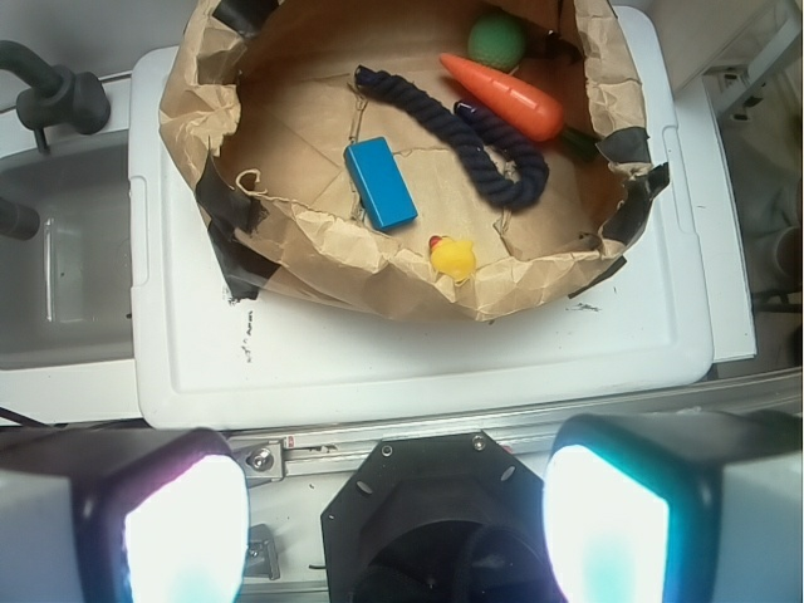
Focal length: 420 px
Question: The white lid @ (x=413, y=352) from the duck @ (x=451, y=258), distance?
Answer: roughly 0.071 m

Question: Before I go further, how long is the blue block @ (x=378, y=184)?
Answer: roughly 0.068 m

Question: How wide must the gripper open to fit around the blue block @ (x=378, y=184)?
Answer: roughly 0.033 m

